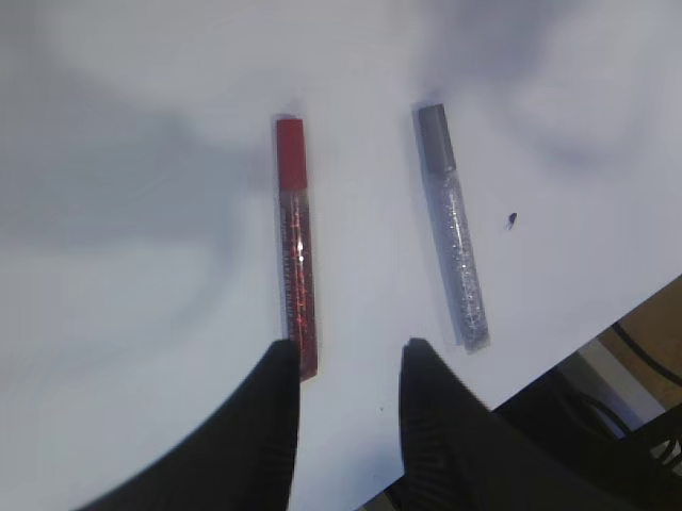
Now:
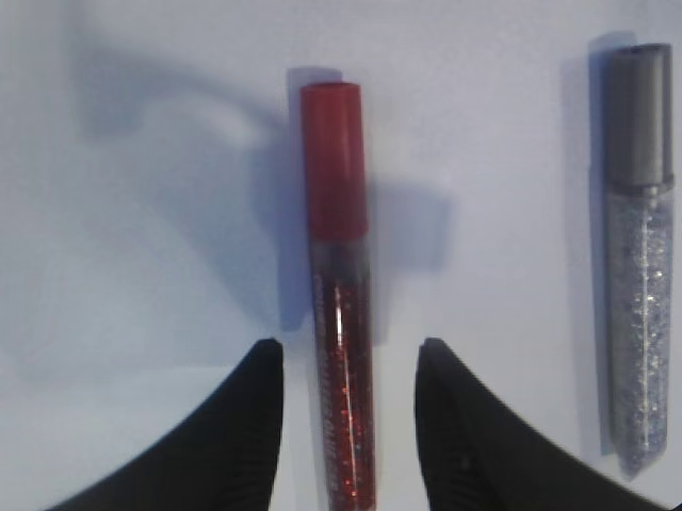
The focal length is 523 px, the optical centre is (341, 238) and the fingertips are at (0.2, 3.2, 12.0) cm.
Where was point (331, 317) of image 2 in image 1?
[290, 231]
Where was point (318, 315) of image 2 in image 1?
[283, 232]
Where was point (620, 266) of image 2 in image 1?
[438, 211]
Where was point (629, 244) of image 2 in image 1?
[440, 198]
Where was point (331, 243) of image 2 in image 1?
[290, 191]
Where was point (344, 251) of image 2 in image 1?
[296, 194]
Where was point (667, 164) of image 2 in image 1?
[450, 158]
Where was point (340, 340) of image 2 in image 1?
[294, 244]
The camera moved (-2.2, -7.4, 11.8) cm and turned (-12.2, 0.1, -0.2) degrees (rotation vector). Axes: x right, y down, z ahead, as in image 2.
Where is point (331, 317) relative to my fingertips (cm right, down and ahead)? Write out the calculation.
Same point in image 1: (290, 231)
Lens distortion: small
With the camera's turn undone = (290, 231) rotated by (12.2, -0.1, 0.2) degrees = (288, 117)
Parallax in y = 117 − 317 = -200 px
Pixels from centre = 117 − 238 = -121 px
Depth = (focal length × move down − pixels from centre × move ahead) ÷ parallax = (523 × (-7.4) − (-121) × 11.8) ÷ (-200) = (-3870.2 − (-1427.8)) ÷ (-200) = -2442.4 ÷ (-200) = 12.2 cm
Right of the camera = (x − centre x) × depth ÷ focal length = (331 − 341) × 12.2 ÷ 523 = -0.2 cm
Down from the camera = (y − centre y) × depth ÷ focal length = (317 − 238) × 12.2 ÷ 523 = 1.8 cm
From the fingertips = (right, down, depth) − fingertips = (-0.2, 1.8, 12.2) − (0.2, 3.2, 12.0) = (-0.4, -1.4, 0.2) cm
Would closing now pinch that exact spot? maybe
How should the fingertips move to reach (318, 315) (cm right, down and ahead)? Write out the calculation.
Same point in image 1: (283, 232)
Lens distortion: small
With the camera's turn undone = (283, 232) rotated by (12.2, -0.1, 0.2) degrees = (281, 118)
Parallax in y = 118 − 315 = -197 px
Pixels from centre = 118 − 238 = -120 px
Depth = (focal length × move down − pixels from centre × move ahead) ÷ parallax = (523 × (-7.4) − (-120) × 11.8) ÷ (-197) = (-3870.2 − (-1416)) ÷ (-197) = -2454.2 ÷ (-197) = 12.5 cm
Right of the camera = (x − centre x) × depth ÷ focal length = (318 − 341) × 12.5 ÷ 523 = -0.5 cm
Down from the camera = (y − centre y) × depth ÷ focal length = (315 − 238) × 12.5 ÷ 523 = 1.8 cm
From the fingertips = (right, down, depth) − fingertips = (-0.5, 1.8, 12.5) − (0.2, 3.2, 12.0) = (-0.7, -1.4, 0.5) cm
Would closing now pinch that exact spot? maybe
